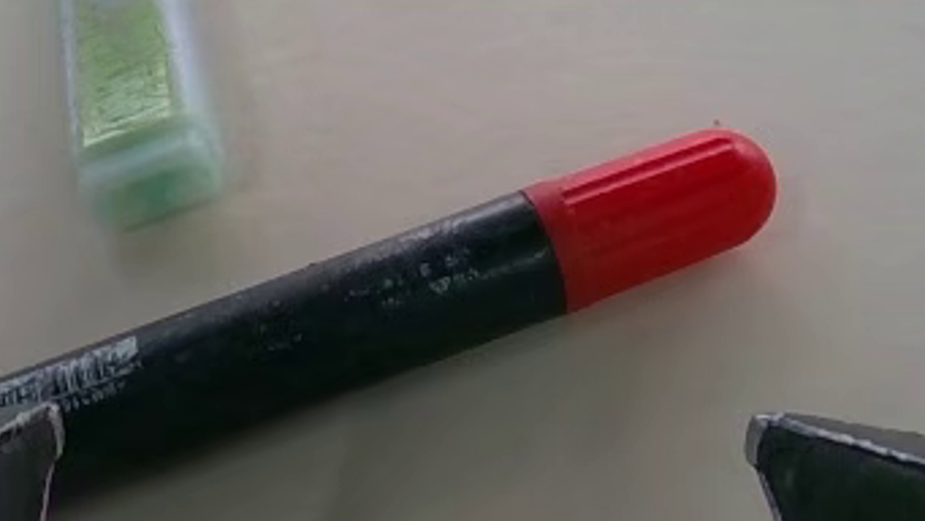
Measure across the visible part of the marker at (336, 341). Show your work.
Actual span ≈ 1.7 cm
Opposite edges: (310, 268), (353, 388)
Span in the image = √((353 - 310)² + (388 - 268)²) = 127 px
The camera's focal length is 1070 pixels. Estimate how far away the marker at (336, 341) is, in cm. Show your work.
Depth = focal length × actual span / span in the image = 1070 × 1.7 / 127 = 14.3 cm
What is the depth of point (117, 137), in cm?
17.0
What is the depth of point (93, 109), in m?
0.17
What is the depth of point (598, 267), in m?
0.14
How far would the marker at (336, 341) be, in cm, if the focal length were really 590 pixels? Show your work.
Depth = focal length × actual span / span in the image = 590 × 1.7 / 127 = 7.9 cm
